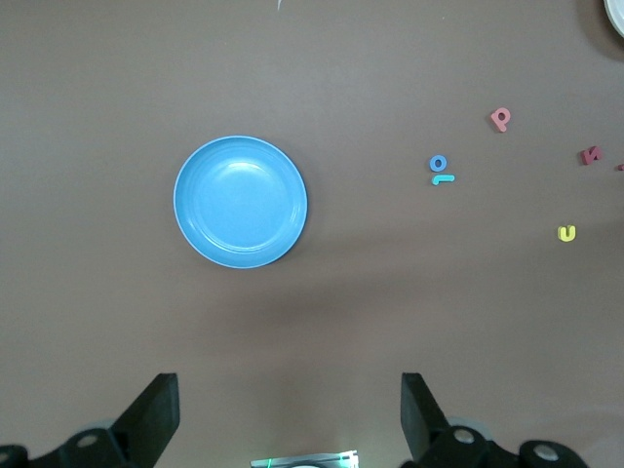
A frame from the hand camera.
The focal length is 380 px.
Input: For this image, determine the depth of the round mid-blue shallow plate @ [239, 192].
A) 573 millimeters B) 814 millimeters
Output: A) 573 millimeters
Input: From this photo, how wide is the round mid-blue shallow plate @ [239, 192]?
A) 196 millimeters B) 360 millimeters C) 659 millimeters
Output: A) 196 millimeters
